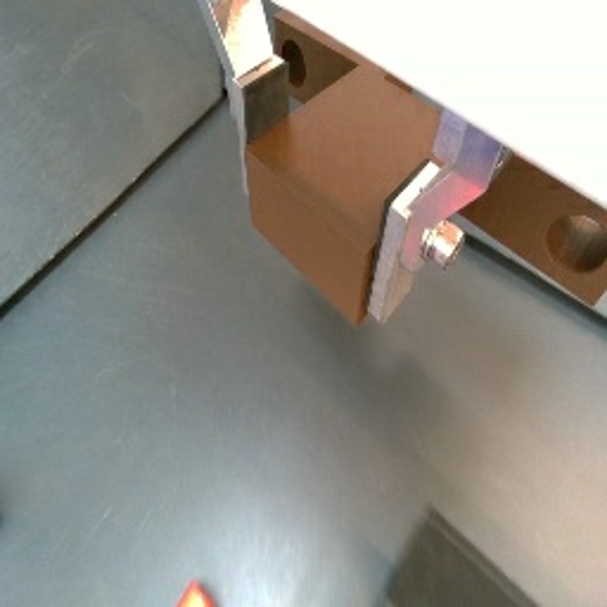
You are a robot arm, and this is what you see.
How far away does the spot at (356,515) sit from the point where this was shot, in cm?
19.1 cm.

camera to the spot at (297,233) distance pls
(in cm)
Depth: 14.9 cm.

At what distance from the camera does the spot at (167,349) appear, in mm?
Approximately 239 mm.

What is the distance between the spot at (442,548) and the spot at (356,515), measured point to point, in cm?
Roughly 4.9 cm in a straight line.

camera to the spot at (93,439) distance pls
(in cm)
21.6 cm.

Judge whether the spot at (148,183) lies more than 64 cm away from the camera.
no

